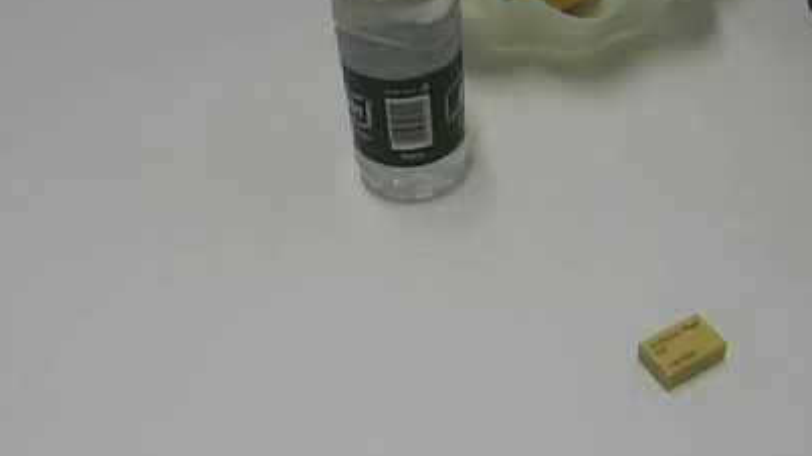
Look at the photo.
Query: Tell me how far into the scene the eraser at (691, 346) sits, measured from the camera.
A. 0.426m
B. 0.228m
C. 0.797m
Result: A. 0.426m
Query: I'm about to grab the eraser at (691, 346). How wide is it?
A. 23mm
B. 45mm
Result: A. 23mm
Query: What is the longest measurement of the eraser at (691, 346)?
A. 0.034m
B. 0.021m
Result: A. 0.034m
